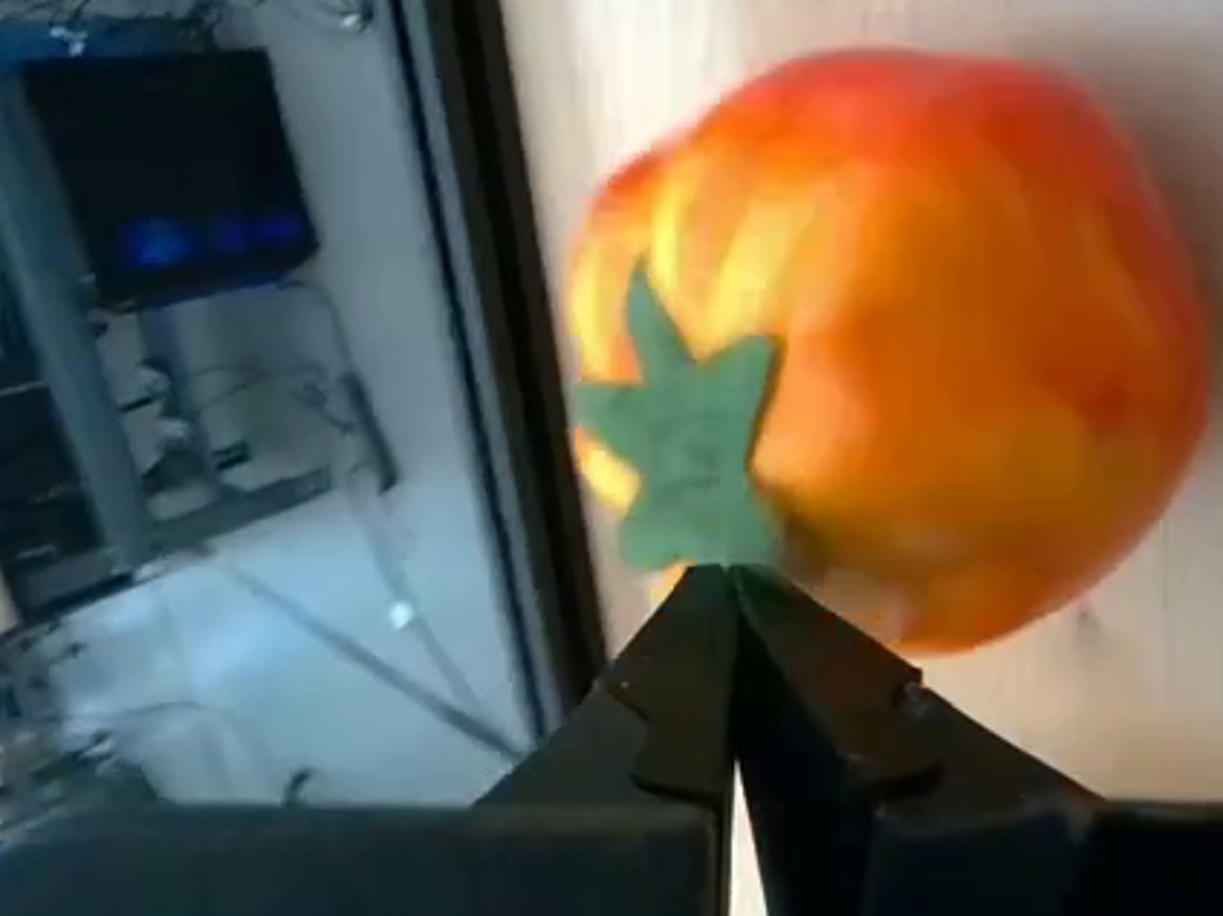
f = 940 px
**Question:** Ignore everything else; how wide is the orange-red tomato-like fruit at x=897, y=218?
**Answer:** 7.0 cm

**Question:** What depth does the camera see the orange-red tomato-like fruit at x=897, y=218 at?
**Answer:** 9.8 cm

